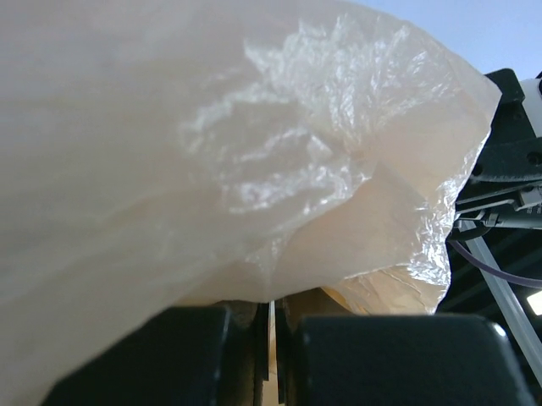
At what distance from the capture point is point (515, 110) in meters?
0.19

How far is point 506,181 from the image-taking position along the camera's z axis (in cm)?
17.5

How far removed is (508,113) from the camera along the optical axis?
0.631ft

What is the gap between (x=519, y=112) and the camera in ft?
0.62

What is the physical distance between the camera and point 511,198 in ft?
0.64

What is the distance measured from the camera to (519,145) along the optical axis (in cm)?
17.4

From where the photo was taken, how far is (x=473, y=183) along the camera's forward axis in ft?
0.61

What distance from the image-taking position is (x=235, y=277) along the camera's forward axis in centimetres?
6.6
